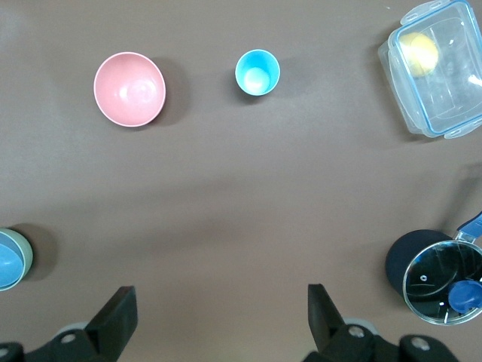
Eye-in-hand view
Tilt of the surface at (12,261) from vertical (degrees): 85
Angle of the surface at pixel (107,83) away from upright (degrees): 53
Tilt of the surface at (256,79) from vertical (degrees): 87
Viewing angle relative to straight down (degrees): 9
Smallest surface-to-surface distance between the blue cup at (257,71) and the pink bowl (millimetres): 139
